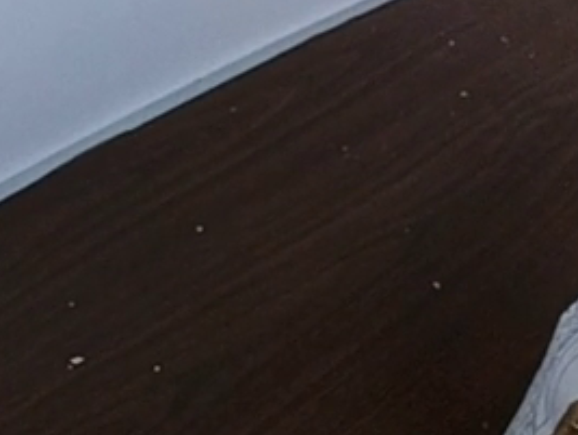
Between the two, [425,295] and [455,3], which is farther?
[455,3]

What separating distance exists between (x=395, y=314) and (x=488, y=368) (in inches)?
2.90

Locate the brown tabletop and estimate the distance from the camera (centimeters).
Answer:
[221,301], 49.7 centimeters

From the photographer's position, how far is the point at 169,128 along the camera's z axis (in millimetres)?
626

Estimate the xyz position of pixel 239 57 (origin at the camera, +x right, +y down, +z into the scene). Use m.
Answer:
(-0.049, -0.156, 0.699)

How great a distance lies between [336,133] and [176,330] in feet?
0.759

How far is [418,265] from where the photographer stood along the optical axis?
518 mm

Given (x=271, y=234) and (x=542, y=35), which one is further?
(x=542, y=35)

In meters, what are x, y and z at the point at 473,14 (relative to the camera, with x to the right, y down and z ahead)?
(0.200, -0.220, 0.754)

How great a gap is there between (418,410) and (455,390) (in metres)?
0.028

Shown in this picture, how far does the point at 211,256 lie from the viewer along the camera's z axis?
1.724ft

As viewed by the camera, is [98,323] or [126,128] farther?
[126,128]

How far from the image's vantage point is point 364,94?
0.655m

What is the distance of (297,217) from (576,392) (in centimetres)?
32.7

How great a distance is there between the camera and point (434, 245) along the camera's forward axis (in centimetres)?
53.1

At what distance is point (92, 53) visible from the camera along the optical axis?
58.7 centimetres

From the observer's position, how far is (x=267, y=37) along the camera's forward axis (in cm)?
71.7

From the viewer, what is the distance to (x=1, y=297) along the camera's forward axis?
49.9cm
